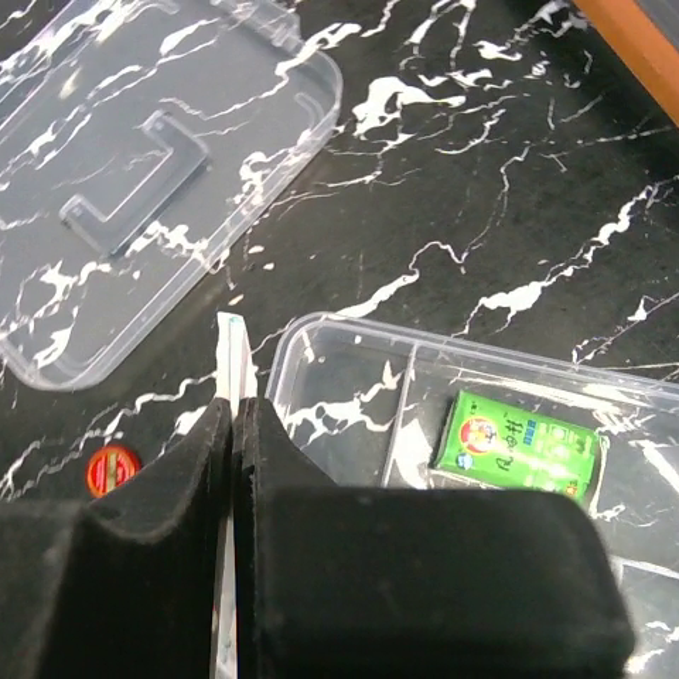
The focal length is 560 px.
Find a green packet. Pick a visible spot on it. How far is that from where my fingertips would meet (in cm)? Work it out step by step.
Where the fingertips would meet: pixel (236, 407), depth ≈ 14.9 cm
Green packet: pixel (500, 444), depth ≈ 22.4 cm
Forward = object depth - fingertip depth = 22.4 - 14.9 = 7.5 cm
Right of the fingertips ≈ 10.2 cm
Down from the fingertips ≈ 2.4 cm
Distance = √(forward² + right² + down²) = √(7.5² + 10.2² + 2.4²) = 12.9 cm
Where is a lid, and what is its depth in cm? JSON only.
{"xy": [135, 137], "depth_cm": 31.4}
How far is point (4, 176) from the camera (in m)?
0.324
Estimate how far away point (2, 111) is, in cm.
33.6
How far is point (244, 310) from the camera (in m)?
0.280
